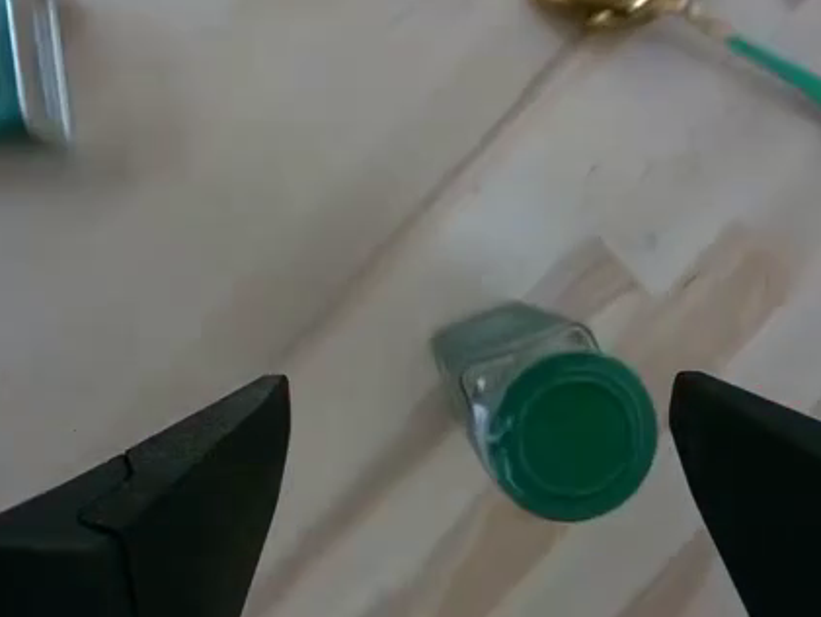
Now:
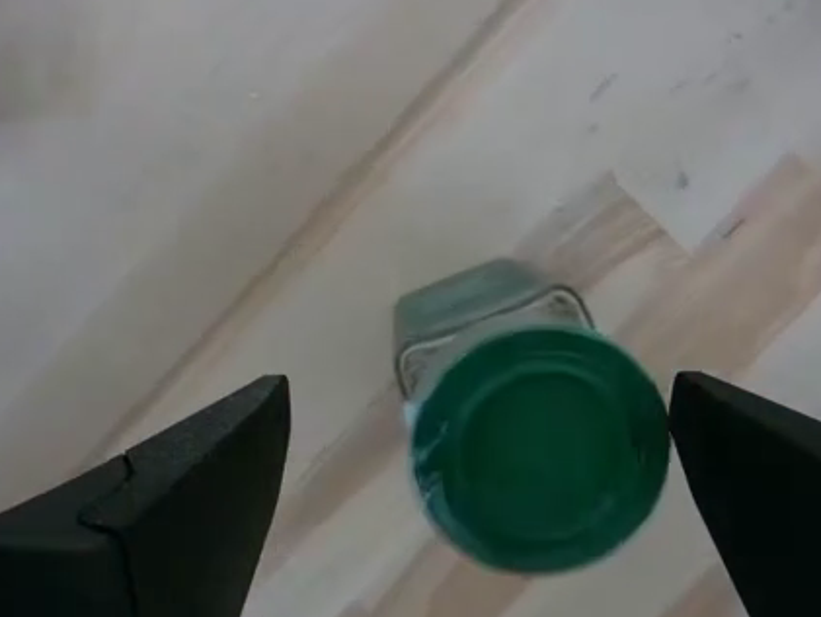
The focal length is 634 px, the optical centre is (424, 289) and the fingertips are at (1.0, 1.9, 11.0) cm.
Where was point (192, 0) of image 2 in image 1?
[273, 90]
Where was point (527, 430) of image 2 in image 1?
[566, 421]
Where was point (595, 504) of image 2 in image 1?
[611, 472]
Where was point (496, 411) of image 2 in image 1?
[541, 409]
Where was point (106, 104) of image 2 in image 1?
[200, 170]
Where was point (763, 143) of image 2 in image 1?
[709, 214]
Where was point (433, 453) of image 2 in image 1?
[503, 437]
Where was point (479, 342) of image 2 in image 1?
[533, 362]
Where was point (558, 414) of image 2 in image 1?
[587, 410]
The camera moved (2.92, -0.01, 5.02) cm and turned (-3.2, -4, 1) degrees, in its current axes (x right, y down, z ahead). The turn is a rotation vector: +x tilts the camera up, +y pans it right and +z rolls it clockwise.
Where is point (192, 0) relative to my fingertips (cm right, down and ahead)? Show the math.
Same point in image 1: (273, 90)
Lens distortion: small
Corrected for the turn = (273, 90) rotated by (3.2, 4, -1) degrees = (313, 56)
Parallax in x = 313 - 192 = 121 px
Pixels from centre = 313 - 424 = -111 px
Depth = (focal length * move right - pixels from centre * move ahead) / parallax = (634 * 2.92 - (-111) * 5.02) / 121 = (1851.28 - (-557.22)) / 121 = 2408.5 / 121 = 19.9 cm
Right of the camera = (x - centre x) * depth / focal length = (192 - 424) * 19.9 / 634 = -7.3 cm
Down from the camera = (y - centre y) * depth / focal length = (0 - 289) * 19.9 / 634 = -9.1 cm
From the fingertips = (right, down, depth) - fingertips = (-7.3, -9.1, 19.9) - (1.0, 1.9, 11.0) = (-8.3, -11.0, 8.9) cm
Between the fingers? no
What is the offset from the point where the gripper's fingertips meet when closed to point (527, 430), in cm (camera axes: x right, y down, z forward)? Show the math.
Same point in image 1: (566, 421)
Lens distortion: small
Corrected for the turn = (566, 421) rotated by (3.2, 4, -1) degrees = (614, 384)
Parallax in x = 614 - 527 = 87 px
Pixels from centre = 614 - 424 = 190 px
Depth = (focal length * move right - pixels from centre * move ahead) / parallax = (634 * 2.92 - 190 * 5.02) / 87 = (1851.28 - 953.8) / 87 = 897.48 / 87 = 10.3 cm
Right of the camera = (x - centre x) * depth / focal length = (527 - 424) * 10.3 / 634 = 1.7 cm
Down from the camera = (y - centre y) * depth / focal length = (430 - 289) * 10.3 / 634 = 2.3 cm
From the fingertips = (right, down, depth) - fingertips = (1.7, 2.3, 10.3) - (1.0, 1.9, 11.0) = (0.7, 0.4, -0.7) cm
Between the fingers? yes
